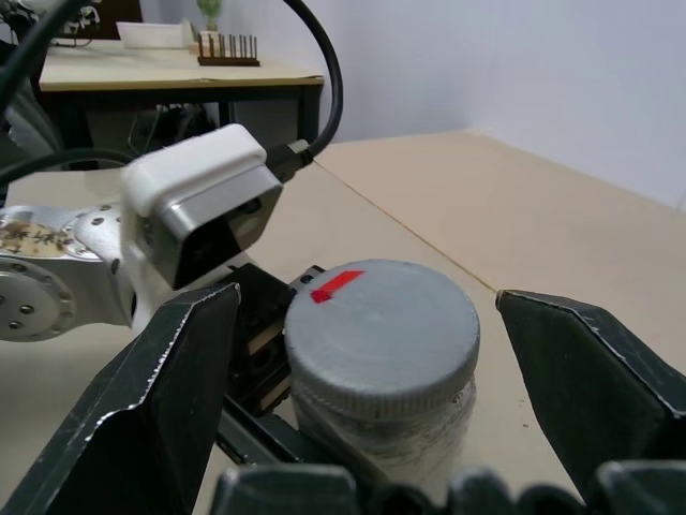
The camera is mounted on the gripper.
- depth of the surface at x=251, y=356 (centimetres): 15.4
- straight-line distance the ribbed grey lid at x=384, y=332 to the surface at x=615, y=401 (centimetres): 5.0
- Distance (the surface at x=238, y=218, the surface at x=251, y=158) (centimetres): 2.0
